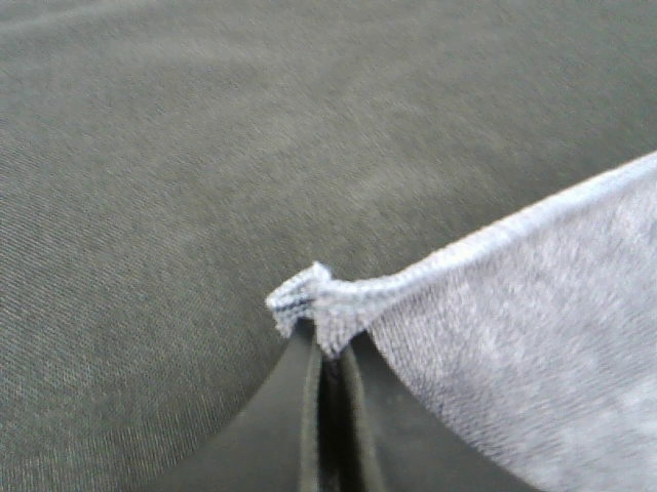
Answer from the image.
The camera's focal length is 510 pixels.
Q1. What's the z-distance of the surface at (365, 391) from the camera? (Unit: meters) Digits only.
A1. 0.084

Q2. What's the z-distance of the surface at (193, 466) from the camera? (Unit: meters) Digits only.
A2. 0.064

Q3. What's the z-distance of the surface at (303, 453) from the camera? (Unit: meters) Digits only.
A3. 0.067

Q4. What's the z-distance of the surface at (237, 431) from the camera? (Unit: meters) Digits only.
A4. 0.074

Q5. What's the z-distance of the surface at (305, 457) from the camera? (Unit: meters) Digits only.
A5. 0.066

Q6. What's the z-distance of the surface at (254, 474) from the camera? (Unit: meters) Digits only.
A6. 0.062

